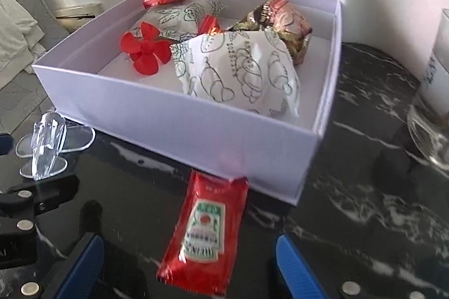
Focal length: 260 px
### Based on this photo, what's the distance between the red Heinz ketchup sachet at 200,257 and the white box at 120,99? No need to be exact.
10 cm

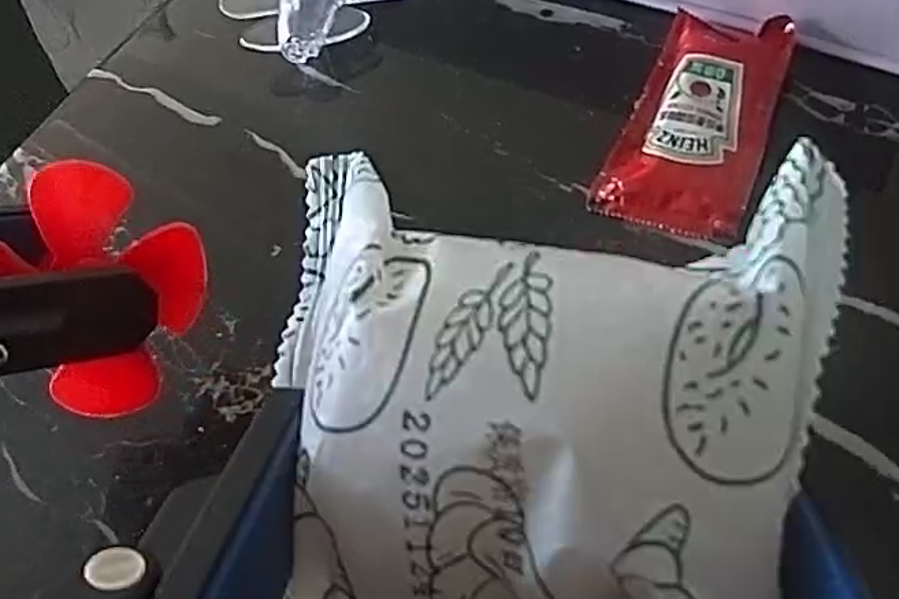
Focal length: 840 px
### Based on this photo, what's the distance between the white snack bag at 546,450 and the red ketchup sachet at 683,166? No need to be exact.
13 cm

